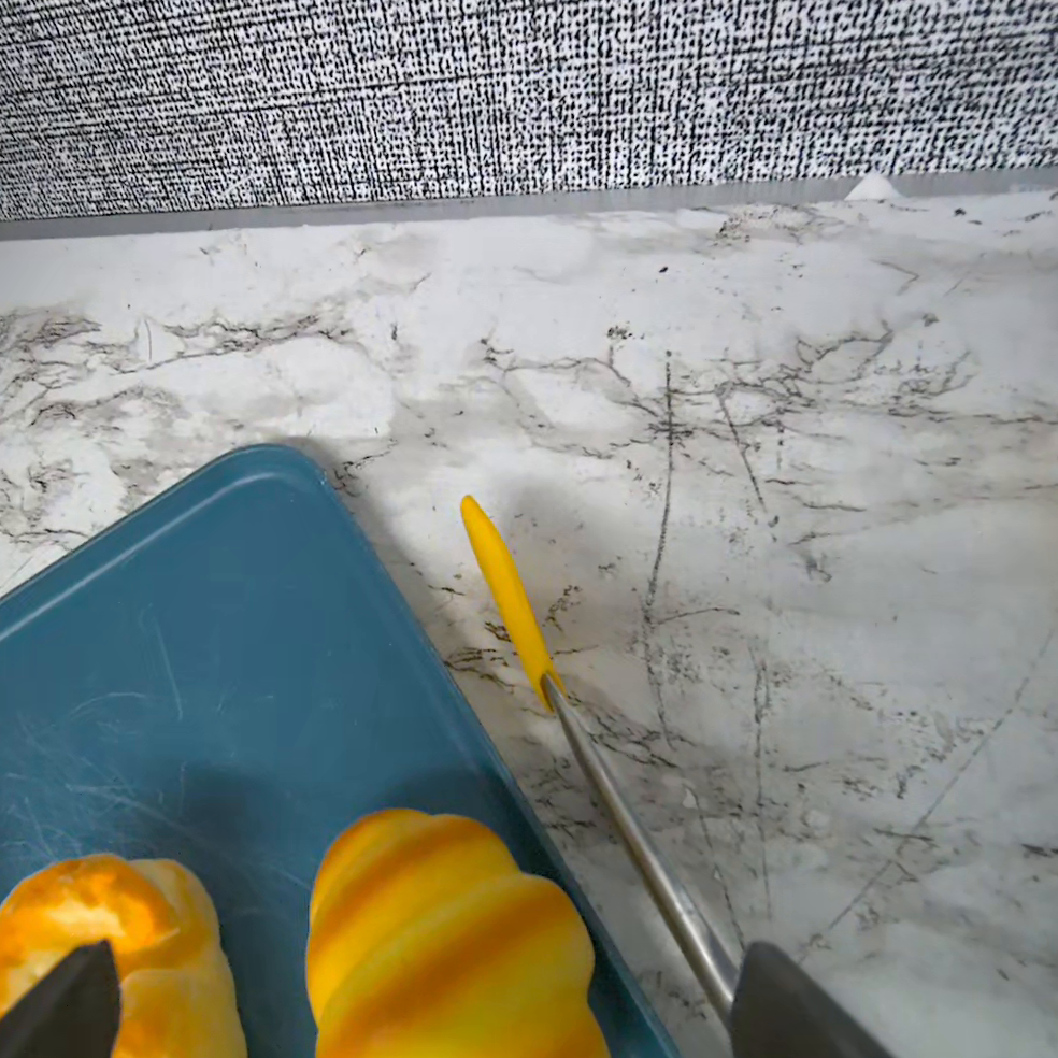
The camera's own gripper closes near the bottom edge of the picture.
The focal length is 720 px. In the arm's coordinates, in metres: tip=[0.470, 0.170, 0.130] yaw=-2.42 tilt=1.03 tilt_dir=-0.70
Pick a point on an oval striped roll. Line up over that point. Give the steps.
Oval striped roll: pixel (456, 1030)
Where the gripper would land: (499, 1015)
Offset right in the image ≈ -0.008 m
Offset up in the image ≈ -0.002 m
Image right, in the arm's axes = (cos(yaw), sin(yaw)) = (cos(-2.42), sin(-2.42)) = (-0.751, -0.661)
Image up, in the arm's axes = (-sin(yaw), cos(yaw)) = (0.661, -0.751)
Move = offset right * image right + offset up * image up = -0.008 * (-0.751, -0.661) + (-0.002) * (0.661, -0.751) = (0.005, 0.007) m
New position = tip + move = (0.470, 0.170) + (0.005, 0.007) = (0.475, 0.177) m
Distance to move = sqrt(0.005^2 + 0.007^2) = 0.009 m
Lined up before the move (within 0.02 m)? 0.009 < 0.02, so yes
